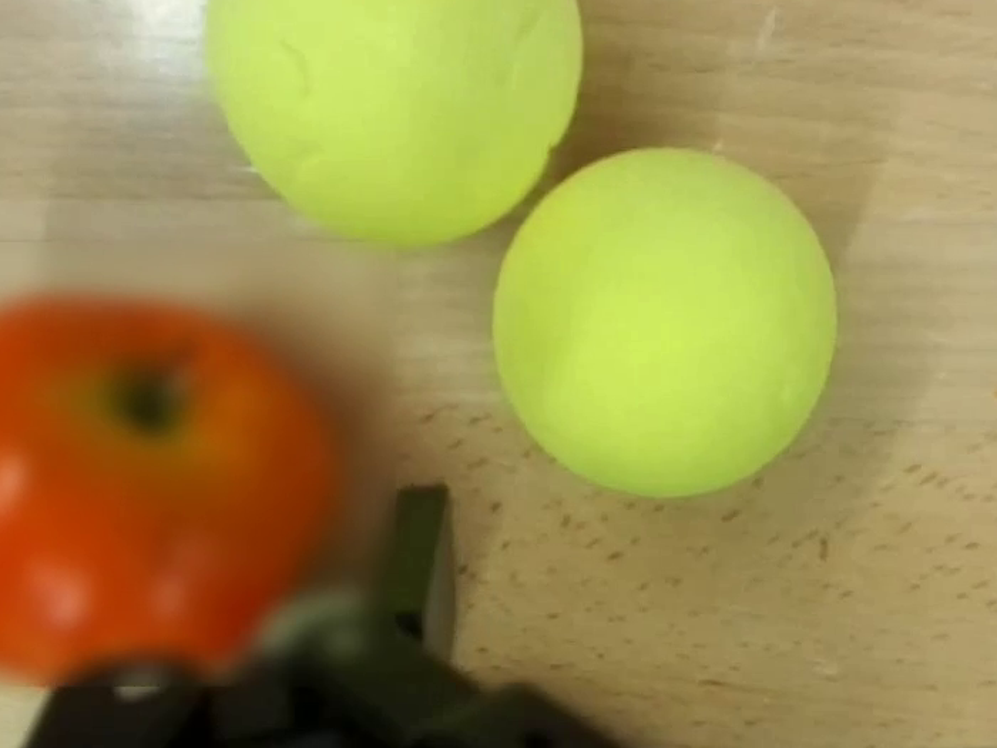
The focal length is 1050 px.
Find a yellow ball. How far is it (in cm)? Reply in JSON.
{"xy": [393, 77], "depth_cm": 15.2}
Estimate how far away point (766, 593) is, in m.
0.227
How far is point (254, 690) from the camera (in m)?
0.108
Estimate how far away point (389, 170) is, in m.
0.160
